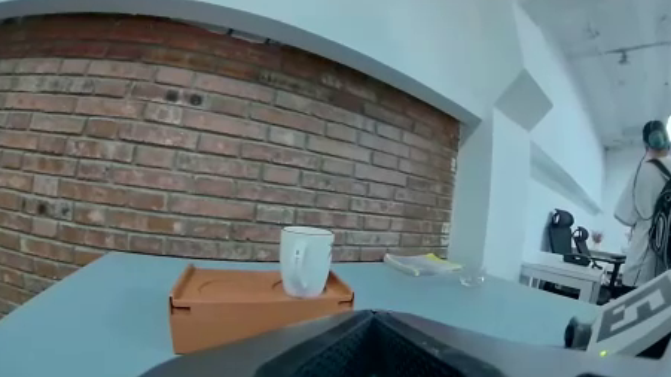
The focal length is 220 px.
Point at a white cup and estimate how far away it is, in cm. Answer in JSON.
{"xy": [304, 260], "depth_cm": 27.6}
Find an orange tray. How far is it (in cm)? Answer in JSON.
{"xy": [258, 306], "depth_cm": 24.6}
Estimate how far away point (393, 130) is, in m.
0.834
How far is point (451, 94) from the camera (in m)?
0.793
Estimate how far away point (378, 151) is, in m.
0.806
